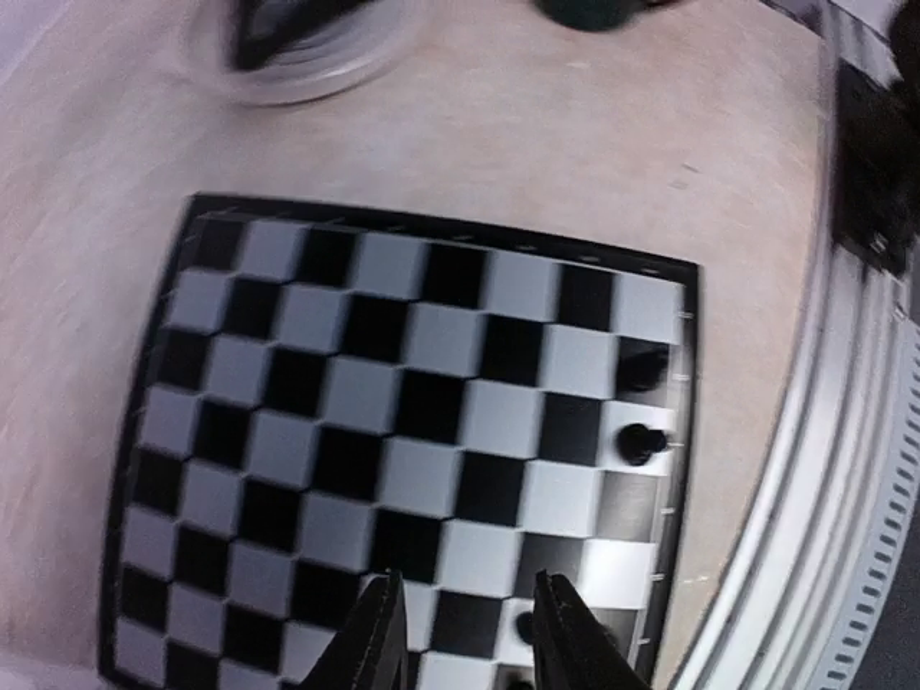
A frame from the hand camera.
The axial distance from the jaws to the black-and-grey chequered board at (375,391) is 0.131 meters.
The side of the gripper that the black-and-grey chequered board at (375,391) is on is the left.
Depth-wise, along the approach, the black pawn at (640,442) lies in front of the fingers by 0.114 meters.
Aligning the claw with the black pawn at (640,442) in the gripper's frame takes 0.080 meters to the right and 0.048 meters down.
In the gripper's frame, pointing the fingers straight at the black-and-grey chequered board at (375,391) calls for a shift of 0.039 meters to the left and 0.030 meters down.
